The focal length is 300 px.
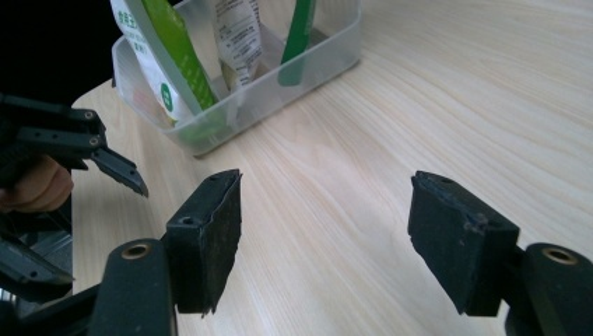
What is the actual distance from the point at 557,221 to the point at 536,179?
31 mm

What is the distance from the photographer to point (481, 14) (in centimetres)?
31.6

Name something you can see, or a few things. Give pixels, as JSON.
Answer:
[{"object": "clear plastic bin", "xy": [280, 77]}]

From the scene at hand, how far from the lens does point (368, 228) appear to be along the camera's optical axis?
21.8cm

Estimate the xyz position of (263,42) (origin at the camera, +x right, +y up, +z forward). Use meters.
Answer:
(-0.032, 0.129, 0.309)

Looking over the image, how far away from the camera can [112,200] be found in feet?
1.04

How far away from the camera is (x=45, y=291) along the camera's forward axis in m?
0.17

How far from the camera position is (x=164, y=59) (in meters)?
0.24

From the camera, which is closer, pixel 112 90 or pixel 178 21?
pixel 178 21

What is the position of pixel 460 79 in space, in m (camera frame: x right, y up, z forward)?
(0.150, 0.081, 0.273)

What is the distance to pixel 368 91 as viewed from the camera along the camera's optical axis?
0.984 feet

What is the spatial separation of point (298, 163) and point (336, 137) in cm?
4.2

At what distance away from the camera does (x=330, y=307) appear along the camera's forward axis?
0.639 feet

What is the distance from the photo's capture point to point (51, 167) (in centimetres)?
23.4

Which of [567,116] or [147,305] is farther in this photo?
[567,116]

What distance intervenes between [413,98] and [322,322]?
20.4cm

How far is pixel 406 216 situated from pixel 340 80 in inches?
6.66

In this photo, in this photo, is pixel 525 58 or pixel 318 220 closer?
pixel 318 220
